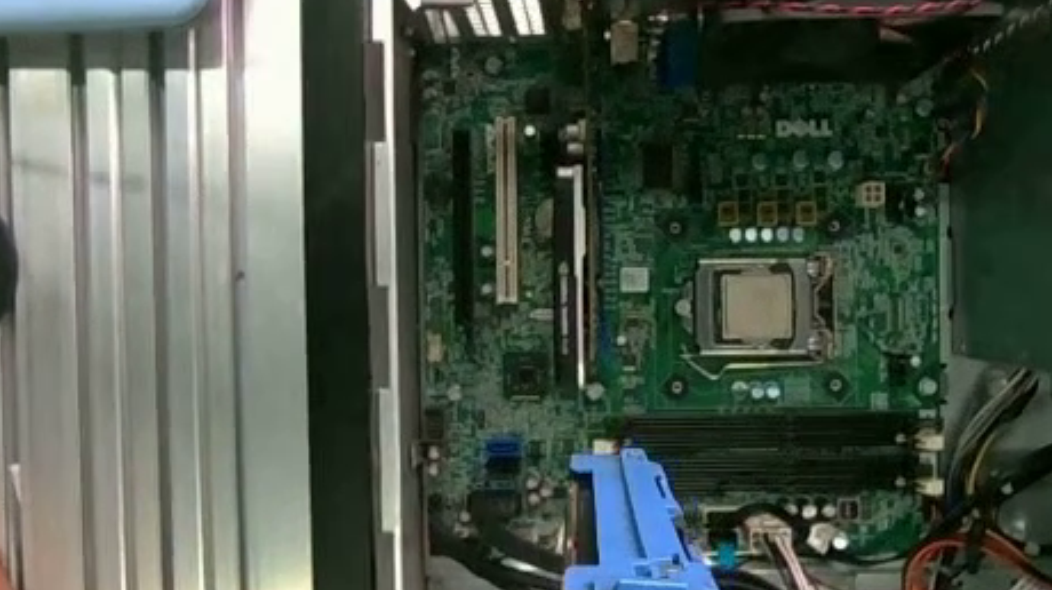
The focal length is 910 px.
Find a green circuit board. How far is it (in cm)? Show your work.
Pixel: (753, 225)
Edges: (423, 284), (938, 271)
Size in pixels = √((938 − 423)² + (284 − 271)²) = 515 px
Actual size ≈ 24.2 cm
Depth = focal length × actual size ÷ size in pixels = 910 × 24.2 ÷ 515 = 42.8 cm
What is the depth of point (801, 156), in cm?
41.6
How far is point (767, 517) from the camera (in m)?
0.410
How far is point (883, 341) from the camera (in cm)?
42.5
